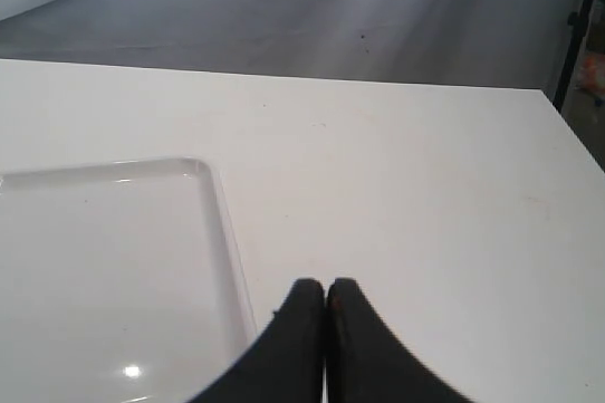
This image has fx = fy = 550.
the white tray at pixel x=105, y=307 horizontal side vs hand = left
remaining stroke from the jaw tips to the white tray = 0.207 m
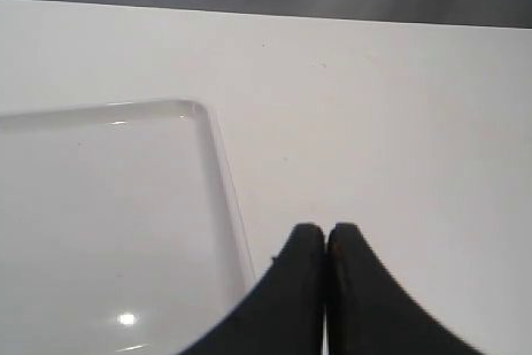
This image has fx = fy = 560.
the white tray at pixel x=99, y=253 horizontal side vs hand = left
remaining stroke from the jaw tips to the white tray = 0.207 m
